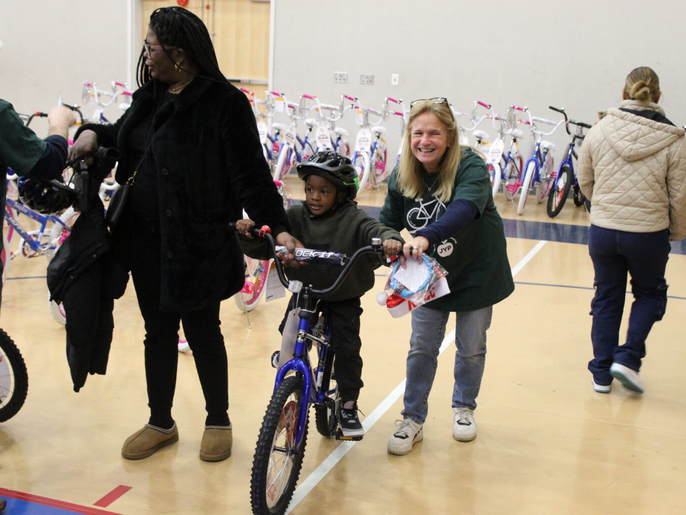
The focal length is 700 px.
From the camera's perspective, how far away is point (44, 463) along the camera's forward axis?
9.02 ft

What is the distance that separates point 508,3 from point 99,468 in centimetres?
979

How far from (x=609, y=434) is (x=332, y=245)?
1670mm

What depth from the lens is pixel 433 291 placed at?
2.32 m

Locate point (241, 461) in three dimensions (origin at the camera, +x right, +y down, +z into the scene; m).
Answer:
(-0.41, 0.82, 2.82)

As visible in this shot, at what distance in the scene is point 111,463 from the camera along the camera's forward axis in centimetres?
276

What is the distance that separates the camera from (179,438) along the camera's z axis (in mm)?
2999

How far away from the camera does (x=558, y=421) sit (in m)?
3.36

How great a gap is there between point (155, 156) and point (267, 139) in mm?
7524

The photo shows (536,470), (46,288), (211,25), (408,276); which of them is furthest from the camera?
(211,25)

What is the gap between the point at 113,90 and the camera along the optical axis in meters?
10.3

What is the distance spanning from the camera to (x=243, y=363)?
12.7 ft

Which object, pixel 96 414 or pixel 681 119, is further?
pixel 681 119

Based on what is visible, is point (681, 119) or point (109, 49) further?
point (109, 49)

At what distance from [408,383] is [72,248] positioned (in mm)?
1481

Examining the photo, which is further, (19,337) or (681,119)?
(681,119)

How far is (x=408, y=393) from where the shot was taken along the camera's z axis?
304 centimetres

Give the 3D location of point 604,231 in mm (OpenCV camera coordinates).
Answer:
(1341, -133, 3584)

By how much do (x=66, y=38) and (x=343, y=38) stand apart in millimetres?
5262

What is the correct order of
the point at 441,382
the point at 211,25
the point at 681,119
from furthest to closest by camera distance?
the point at 211,25 → the point at 681,119 → the point at 441,382

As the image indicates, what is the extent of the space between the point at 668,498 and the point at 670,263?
4.53 m

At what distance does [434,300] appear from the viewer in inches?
112

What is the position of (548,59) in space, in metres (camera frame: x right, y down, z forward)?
(3.12, -3.00, 10.61)
